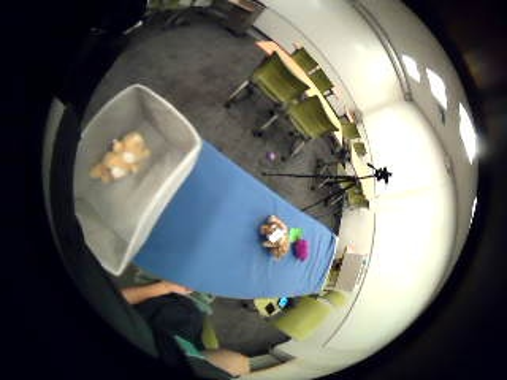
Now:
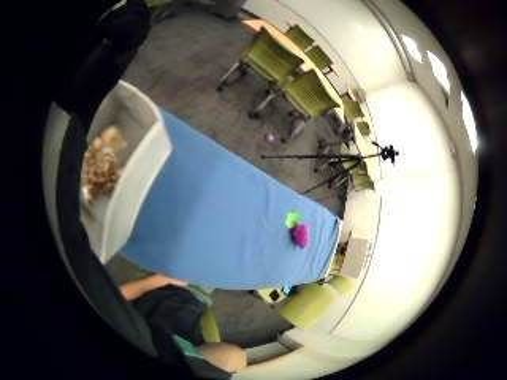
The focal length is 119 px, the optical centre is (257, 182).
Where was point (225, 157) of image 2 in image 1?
[239, 176]
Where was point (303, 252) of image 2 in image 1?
[302, 265]
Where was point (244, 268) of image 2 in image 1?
[249, 279]
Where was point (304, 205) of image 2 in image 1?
[305, 221]
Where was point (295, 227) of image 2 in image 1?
[297, 241]
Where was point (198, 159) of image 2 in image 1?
[215, 176]
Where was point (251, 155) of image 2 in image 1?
[252, 172]
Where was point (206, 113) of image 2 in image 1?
[213, 127]
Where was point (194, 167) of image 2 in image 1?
[211, 183]
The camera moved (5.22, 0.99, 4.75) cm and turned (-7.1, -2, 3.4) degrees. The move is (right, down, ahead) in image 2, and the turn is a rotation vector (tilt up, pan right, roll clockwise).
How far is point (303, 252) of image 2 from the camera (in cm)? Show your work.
Same point in image 1: (302, 265)
Lens distortion: too large to triangulate
Estimated depth ≈ 51.5 cm
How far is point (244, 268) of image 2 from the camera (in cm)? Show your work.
Same point in image 1: (249, 279)
Lens distortion: too large to triangulate
Estimated depth ≈ 37.3 cm
